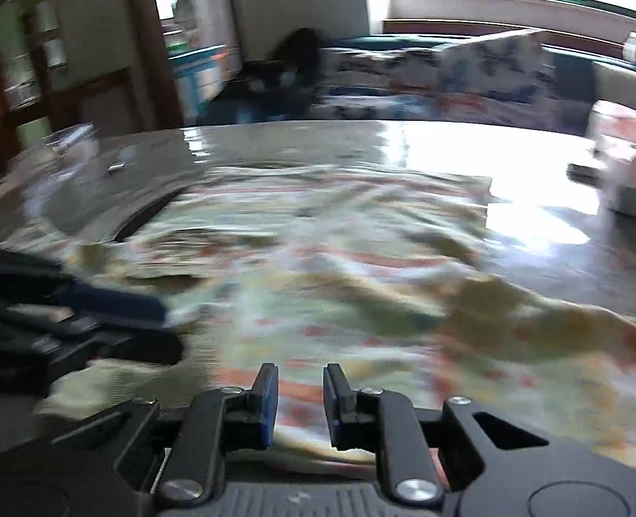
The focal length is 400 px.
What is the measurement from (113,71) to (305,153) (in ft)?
8.844

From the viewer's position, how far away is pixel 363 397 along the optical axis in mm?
99

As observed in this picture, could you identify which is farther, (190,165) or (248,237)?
(190,165)

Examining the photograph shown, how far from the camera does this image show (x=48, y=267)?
0.567 ft

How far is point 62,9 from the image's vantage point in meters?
2.231

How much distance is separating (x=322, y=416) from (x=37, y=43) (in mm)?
4015

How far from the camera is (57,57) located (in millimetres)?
2643

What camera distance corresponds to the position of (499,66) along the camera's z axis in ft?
5.098

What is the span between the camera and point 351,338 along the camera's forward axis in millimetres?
221

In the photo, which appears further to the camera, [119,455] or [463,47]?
[463,47]

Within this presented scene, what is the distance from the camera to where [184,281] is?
29.6 centimetres

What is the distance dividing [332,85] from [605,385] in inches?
75.98

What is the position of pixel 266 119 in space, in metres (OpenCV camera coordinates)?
(-0.214, -0.595, 1.629)

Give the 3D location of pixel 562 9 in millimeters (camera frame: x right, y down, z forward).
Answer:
(1596, -1619, 1844)

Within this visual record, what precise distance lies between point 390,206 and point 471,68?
1.645 m

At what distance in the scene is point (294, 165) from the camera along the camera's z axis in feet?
1.554

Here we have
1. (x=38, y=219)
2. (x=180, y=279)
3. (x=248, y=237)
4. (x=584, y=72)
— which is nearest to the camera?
(x=180, y=279)

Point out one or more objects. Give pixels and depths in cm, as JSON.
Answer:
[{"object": "shirt", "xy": [353, 281], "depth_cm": 26.0}]
